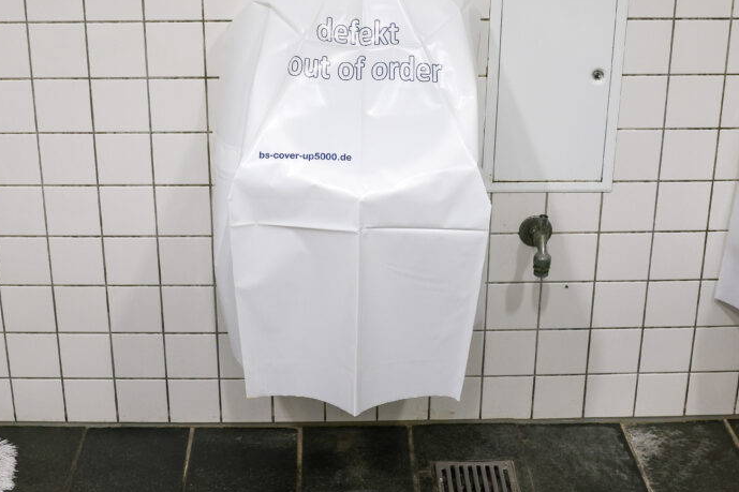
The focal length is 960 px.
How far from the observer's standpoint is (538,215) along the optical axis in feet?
7.34

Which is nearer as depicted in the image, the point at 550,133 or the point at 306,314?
the point at 306,314

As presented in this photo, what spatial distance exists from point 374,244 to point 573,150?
2.36 feet

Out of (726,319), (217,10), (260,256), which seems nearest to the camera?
(260,256)

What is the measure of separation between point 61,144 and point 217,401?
74 cm

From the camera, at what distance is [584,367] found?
2.43 meters

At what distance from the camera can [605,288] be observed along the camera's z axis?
2.35m

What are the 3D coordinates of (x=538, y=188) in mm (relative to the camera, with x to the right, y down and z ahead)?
(389, -135, 2220)

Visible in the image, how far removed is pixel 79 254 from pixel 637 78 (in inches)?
53.0

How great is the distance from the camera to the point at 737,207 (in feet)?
7.39

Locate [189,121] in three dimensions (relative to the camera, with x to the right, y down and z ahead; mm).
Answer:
(-404, -279, 2136)

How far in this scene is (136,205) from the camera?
87.3 inches

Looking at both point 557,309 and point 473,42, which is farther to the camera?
point 557,309

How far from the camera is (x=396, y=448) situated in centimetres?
236

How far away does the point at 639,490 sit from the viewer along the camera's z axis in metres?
2.25

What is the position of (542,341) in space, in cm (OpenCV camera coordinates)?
(42, 23, 239)

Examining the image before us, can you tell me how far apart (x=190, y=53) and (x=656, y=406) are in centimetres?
144

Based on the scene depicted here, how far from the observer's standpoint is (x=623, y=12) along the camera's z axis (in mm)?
2076

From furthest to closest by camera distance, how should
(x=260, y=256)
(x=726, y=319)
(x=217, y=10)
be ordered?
(x=726, y=319) → (x=217, y=10) → (x=260, y=256)

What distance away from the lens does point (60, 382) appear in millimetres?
2392

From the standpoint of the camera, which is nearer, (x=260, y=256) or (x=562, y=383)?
(x=260, y=256)

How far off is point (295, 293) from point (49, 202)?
2.63 feet

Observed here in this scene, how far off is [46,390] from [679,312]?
1562 millimetres
